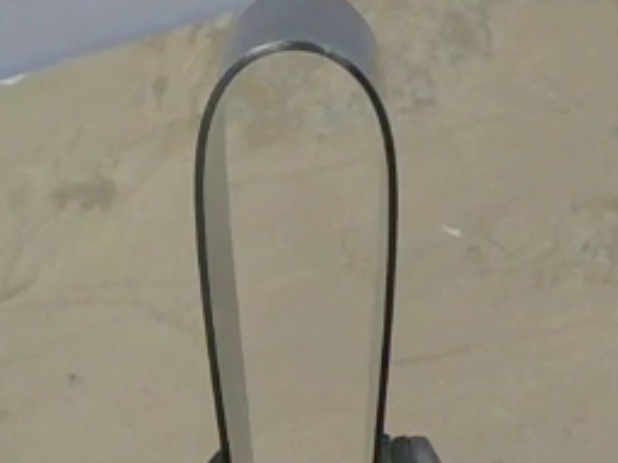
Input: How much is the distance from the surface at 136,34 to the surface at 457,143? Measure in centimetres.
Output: approximately 14.1 cm
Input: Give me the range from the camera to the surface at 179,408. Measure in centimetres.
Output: approximately 33.8 cm
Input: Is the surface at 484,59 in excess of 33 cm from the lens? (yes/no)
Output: yes
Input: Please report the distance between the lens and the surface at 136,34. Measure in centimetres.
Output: approximately 44.1 cm
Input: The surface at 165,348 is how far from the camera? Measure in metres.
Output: approximately 0.351 m
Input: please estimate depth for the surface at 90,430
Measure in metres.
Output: approximately 0.332 m
